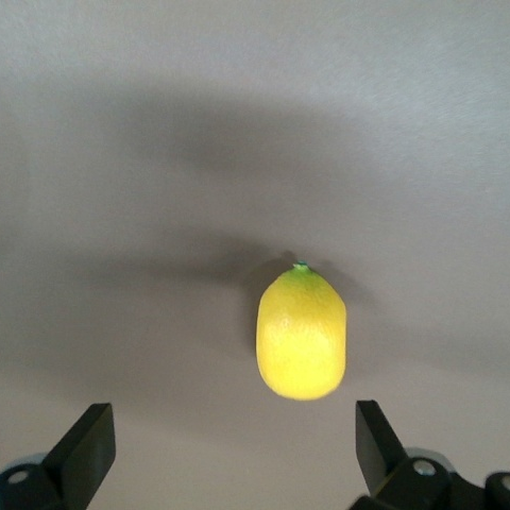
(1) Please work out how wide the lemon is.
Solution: about 5.3 cm
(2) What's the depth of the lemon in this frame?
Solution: about 23.8 cm
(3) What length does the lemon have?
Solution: about 8.5 cm
